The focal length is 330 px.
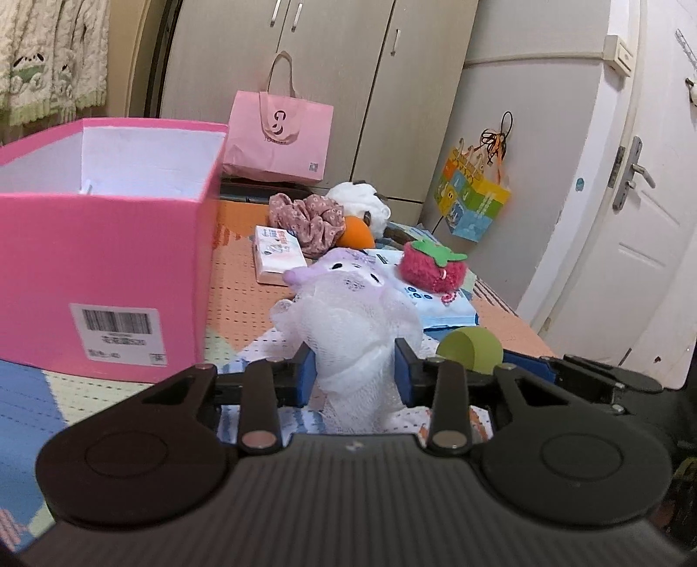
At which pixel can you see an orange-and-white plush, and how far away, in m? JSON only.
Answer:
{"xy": [362, 213], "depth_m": 0.378}

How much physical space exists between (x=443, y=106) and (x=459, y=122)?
90mm

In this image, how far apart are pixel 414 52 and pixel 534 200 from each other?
694 mm

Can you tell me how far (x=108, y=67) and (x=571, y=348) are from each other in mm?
1948

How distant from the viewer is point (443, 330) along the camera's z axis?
280 mm

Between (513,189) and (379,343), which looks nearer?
(379,343)

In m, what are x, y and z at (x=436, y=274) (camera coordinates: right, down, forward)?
(0.074, 0.004, 0.281)

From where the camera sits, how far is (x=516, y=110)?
843 mm

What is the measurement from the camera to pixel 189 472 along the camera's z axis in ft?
0.154

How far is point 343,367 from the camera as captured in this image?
0.135m

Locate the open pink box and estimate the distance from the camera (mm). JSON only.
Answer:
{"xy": [100, 244], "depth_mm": 105}

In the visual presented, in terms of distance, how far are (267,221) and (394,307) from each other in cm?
28.0

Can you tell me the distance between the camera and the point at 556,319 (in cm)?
84.2

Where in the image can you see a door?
(632, 218)

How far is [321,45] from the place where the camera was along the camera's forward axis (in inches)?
34.95

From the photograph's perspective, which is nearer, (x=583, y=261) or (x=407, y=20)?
(x=583, y=261)

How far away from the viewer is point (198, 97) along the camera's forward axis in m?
0.850

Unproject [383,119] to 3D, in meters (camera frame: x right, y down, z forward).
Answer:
(0.114, -0.543, 1.091)

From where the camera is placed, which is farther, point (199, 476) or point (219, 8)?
point (219, 8)

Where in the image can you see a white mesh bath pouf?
[349,332]

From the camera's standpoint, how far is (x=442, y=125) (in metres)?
1.172

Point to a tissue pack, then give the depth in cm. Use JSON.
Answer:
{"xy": [279, 255], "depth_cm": 28.9}

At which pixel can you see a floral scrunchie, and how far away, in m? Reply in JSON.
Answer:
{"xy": [305, 218], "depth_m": 0.358}
